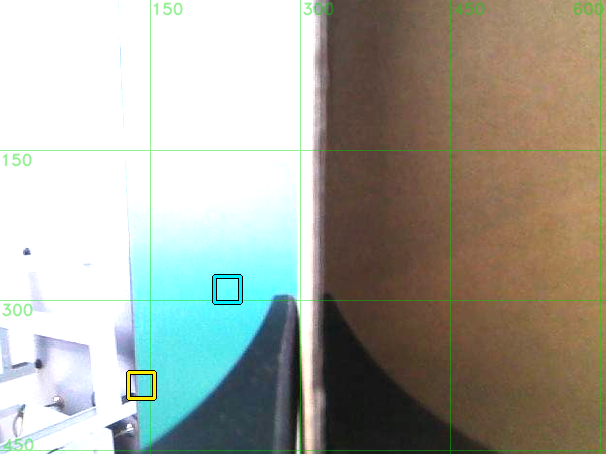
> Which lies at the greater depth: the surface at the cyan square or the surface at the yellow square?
the surface at the yellow square
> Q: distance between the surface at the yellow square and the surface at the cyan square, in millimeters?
approximately 154 mm
